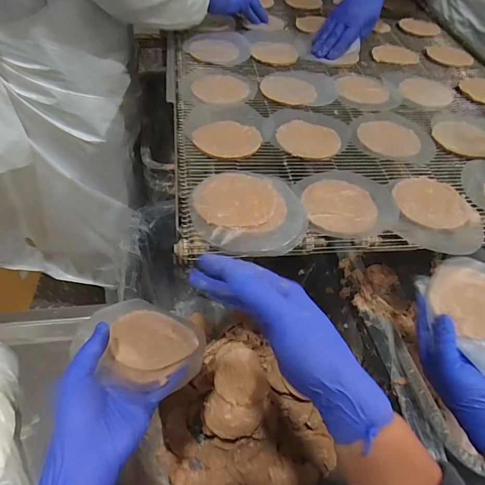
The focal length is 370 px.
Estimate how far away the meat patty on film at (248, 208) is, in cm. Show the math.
Opposite edges: (190, 214), (305, 214)
True size ≈ 12.5 cm
Size in the image = 305 − 190 = 115 px
Distance from the camera = focal length × true size / size in the image = 370 × 12.5 / 115 = 40.2 cm
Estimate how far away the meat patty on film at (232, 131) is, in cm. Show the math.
Opposite edges: (184, 129), (270, 128)
True size ≈ 12.2 cm
Size in the image = √((270 − 184)² + (129 − 128)²) = 86 px
Distance from the camera = focal length × true size / size in the image = 370 × 12.2 / 86 = 52.5 cm
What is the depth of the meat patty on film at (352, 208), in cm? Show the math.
Opposite edges: (302, 203), (394, 203)
True size ≈ 10.9 cm
Size in the image = 394 − 302 = 92 px
Distance from the camera = focal length × true size / size in the image = 370 × 10.9 / 92 = 43.8 cm
